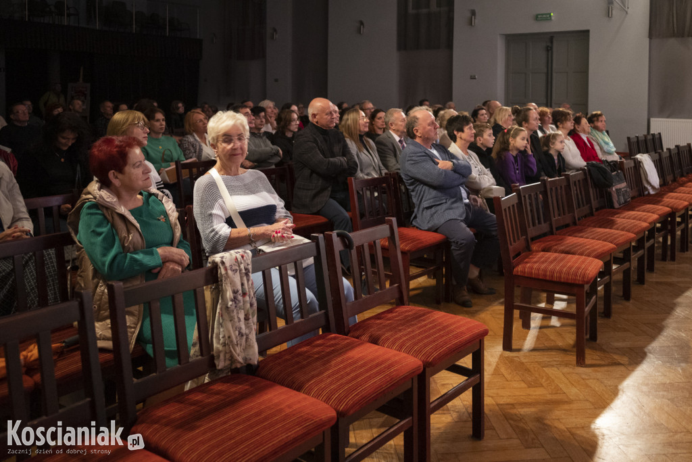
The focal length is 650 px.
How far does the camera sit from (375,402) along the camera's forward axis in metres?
2.00

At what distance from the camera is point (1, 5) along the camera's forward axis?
11.0 metres

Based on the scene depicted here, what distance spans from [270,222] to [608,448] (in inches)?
66.3

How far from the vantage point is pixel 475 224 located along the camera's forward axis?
4555 millimetres

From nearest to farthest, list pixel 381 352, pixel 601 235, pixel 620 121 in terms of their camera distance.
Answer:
pixel 381 352 → pixel 601 235 → pixel 620 121

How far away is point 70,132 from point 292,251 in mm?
2567

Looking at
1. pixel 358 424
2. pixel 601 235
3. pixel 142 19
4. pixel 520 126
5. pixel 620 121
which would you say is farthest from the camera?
pixel 142 19

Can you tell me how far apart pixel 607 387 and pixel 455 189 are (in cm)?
175

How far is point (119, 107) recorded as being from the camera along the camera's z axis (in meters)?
10.5

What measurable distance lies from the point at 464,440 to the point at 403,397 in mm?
514

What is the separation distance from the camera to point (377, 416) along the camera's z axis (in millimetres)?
2744

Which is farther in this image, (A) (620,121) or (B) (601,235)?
(A) (620,121)

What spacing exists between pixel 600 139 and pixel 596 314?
443 centimetres

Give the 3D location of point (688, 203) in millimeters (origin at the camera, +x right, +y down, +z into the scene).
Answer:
(3014, -238, 5695)

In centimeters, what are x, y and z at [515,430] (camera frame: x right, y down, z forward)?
(68, 81, 262)

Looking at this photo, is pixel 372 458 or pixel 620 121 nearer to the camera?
pixel 372 458

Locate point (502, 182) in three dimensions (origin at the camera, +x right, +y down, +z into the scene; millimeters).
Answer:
(1252, -389, 5188)

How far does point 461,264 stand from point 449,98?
28.4ft

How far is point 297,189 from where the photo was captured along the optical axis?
4.73m

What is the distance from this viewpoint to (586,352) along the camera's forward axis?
3451mm

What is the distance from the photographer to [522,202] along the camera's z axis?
3.71m

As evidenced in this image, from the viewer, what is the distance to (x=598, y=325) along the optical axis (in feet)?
12.7

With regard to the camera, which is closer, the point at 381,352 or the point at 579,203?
the point at 381,352
